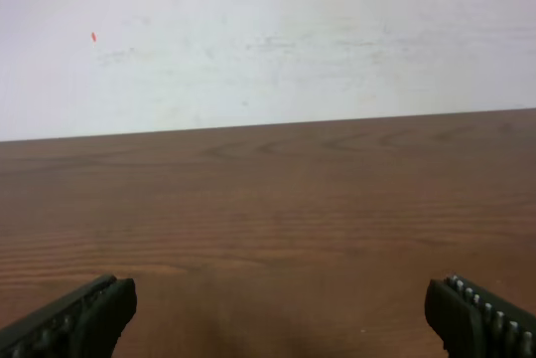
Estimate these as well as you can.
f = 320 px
(1) I want to know the distance between the gripper fingertips and the wooden side board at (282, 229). (in centimetres)
Solution: 27.1cm
